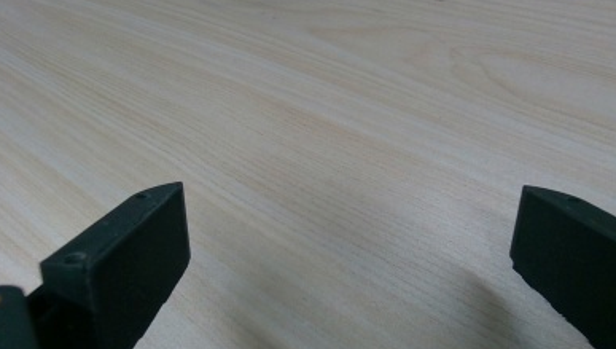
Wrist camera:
As seen in the photo, which lies farther from the camera: point column 245, row 198 or point column 341, row 286?
(A) point column 341, row 286
(B) point column 245, row 198
Answer: B
What's the depth to point column 37, row 155?
(A) 9 cm
(B) 18 cm
Answer: B
Could you estimate how far point column 365, row 137 is from the camera?
(A) 8 cm
(B) 15 cm
Answer: B
How far away from the viewer does point column 578, row 2 sit?
(A) 4 cm
(B) 10 cm
(C) 17 cm
(D) 7 cm
Answer: C
How far off is point column 489, row 66 from whoever took this picture?
(A) 16 cm
(B) 9 cm
Answer: A
camera to point column 325, row 85 distance pls
(A) 17 cm
(B) 10 cm
(C) 30 cm
Answer: A
Point column 341, row 286 to point column 245, row 198, how far?
(A) 2 cm
(B) 3 cm
(C) 4 cm
(D) 5 cm
Answer: D
